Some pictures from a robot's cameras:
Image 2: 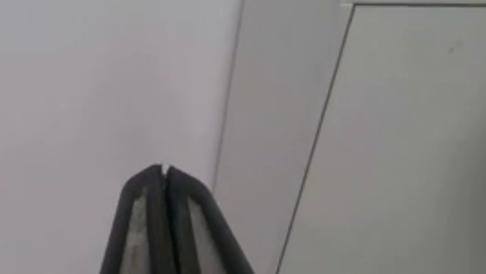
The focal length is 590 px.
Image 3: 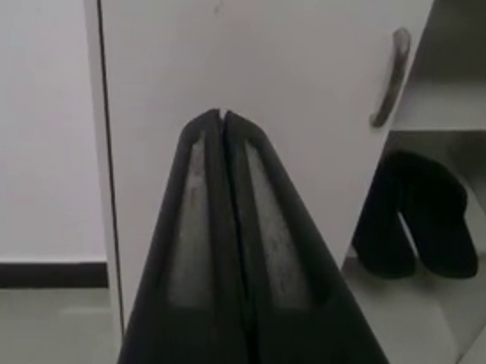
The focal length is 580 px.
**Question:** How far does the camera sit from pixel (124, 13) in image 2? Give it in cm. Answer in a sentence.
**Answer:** The distance from the camera to pixel (124, 13) in image 2 is 69.7 centimeters.

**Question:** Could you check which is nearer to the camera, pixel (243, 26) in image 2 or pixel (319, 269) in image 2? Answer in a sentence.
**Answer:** Measured from the camera, the closer of pixel (243, 26) in image 2 and pixel (319, 269) in image 2 is pixel (319, 269) in image 2.

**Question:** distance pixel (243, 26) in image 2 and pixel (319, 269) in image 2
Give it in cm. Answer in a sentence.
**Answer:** Measured point to point, pixel (243, 26) in image 2 and pixel (319, 269) in image 2 are 28.0 centimeters apart.

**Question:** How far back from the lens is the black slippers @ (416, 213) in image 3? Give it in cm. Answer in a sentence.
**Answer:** The black slippers @ (416, 213) in image 3 has a depth from the camera of 79.3 centimeters.

